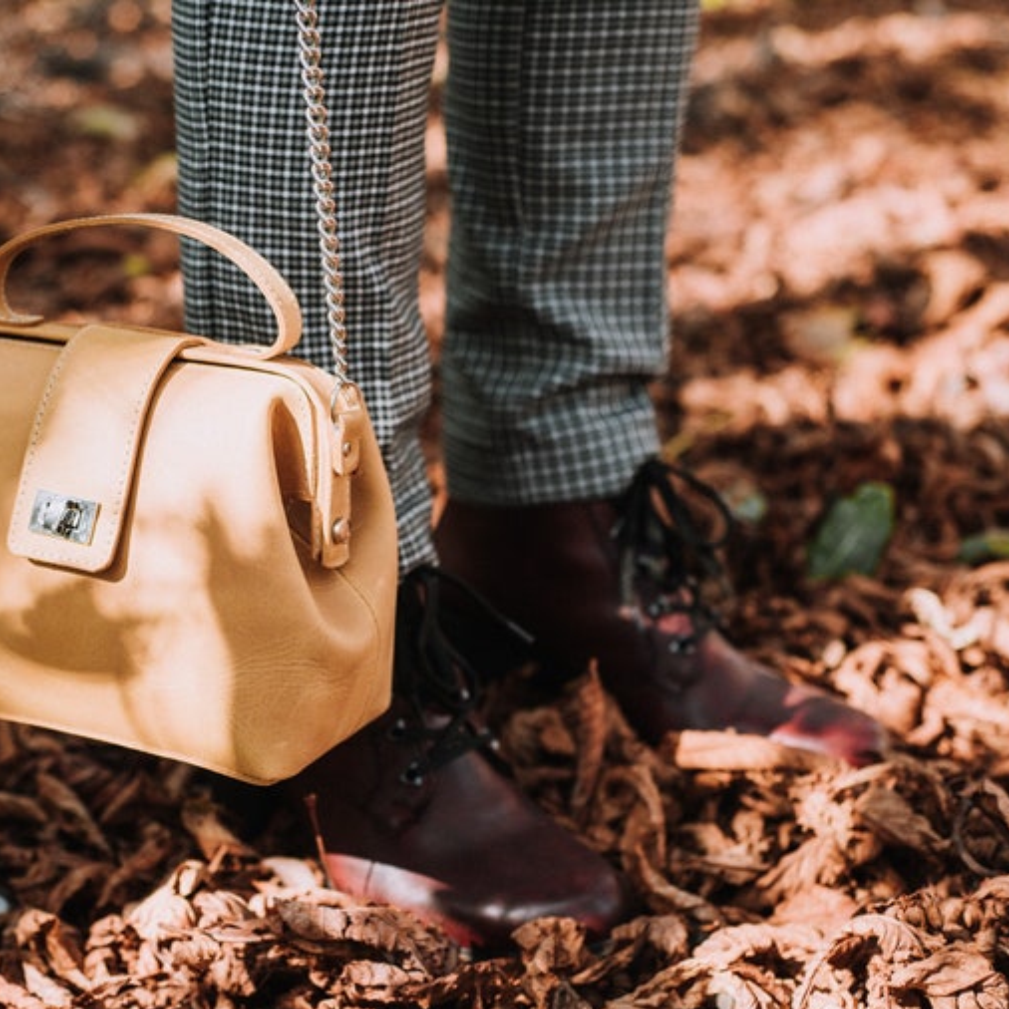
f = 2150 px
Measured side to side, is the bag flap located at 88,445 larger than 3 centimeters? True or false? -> true
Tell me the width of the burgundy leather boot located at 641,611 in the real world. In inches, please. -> Approximately 4.9 inches.
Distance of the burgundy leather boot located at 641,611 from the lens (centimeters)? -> I'd estimate 124.3 centimeters.
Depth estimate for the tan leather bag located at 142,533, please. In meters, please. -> About 0.997 meters from the camera.
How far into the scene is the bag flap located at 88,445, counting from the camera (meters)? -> I'd say 1.003 meters.
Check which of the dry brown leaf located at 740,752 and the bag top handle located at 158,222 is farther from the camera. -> Looks like the dry brown leaf.
